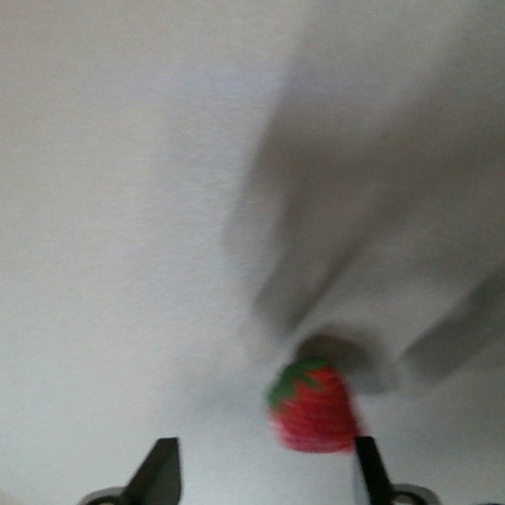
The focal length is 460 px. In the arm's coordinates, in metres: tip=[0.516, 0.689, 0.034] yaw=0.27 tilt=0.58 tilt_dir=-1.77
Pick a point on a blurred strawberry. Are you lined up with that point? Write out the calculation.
Blurred strawberry: pixel (316, 410)
Spot straight below the gripper: (272, 440)
Offset right in the image ≈ 0.016 m
Offset up in the image ≈ 0.019 m
Image right, in the arm's axes = (cos(yaw), sin(yaw)) = (cos(0.27), sin(0.27)) = (0.964, 0.267)
Image up, in the arm's axes = (-sin(yaw), cos(yaw)) = (-0.267, 0.964)
Move = offset right × image right + offset up × image up = 0.016 × (0.964, 0.267) + 0.019 × (-0.267, 0.964) = (0.010, 0.023) m
New position = tip + move = (0.516, 0.689) + (0.010, 0.023) = (0.526, 0.712) m
Length of the move = √(0.010² + 0.023²) = 0.025 m
Lined up (within 0.02 m)? 0.025 ≥ 0.02, so no
